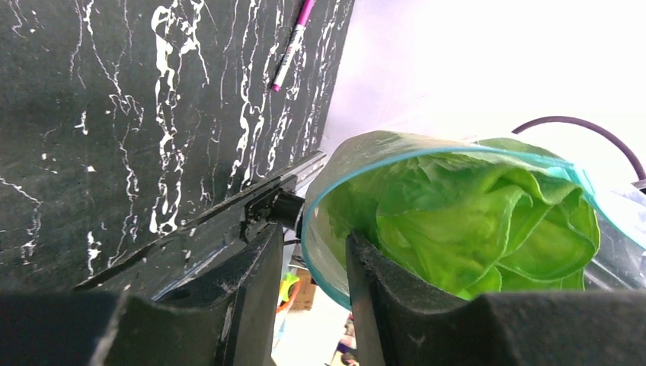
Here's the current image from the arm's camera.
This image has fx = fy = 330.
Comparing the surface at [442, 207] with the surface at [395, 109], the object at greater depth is the surface at [395, 109].
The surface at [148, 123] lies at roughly 27.3 centimetres from the camera.
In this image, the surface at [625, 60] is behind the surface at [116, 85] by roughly 37.0 centimetres.
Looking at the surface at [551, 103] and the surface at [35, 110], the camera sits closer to the surface at [35, 110].
